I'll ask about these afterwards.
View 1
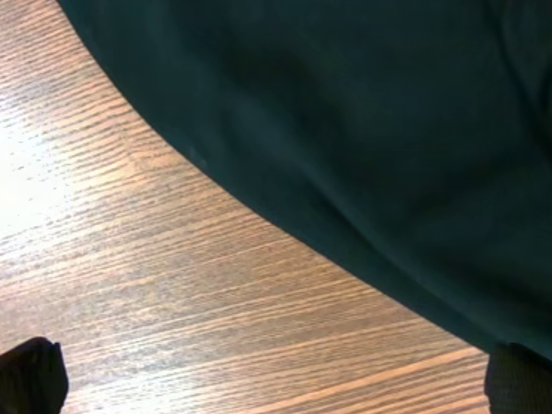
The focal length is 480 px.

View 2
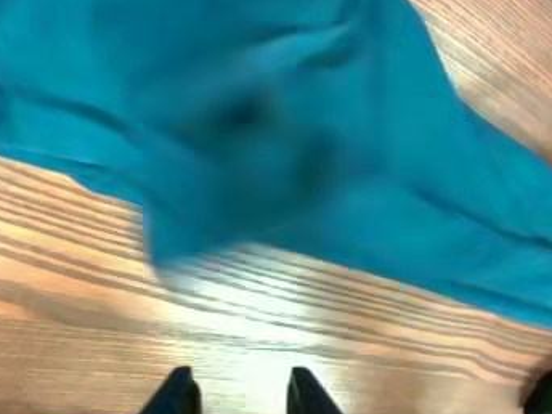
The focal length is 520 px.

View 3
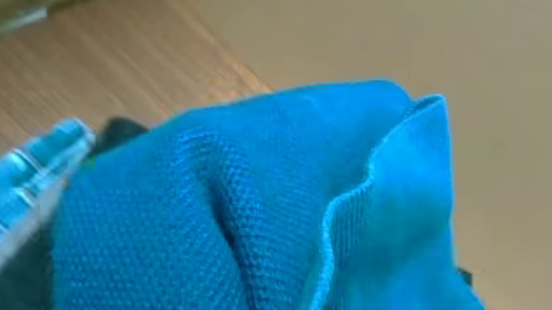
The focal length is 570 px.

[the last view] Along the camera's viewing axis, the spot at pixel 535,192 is 42 centimetres out.
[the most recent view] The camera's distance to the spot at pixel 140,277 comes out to 8 centimetres.
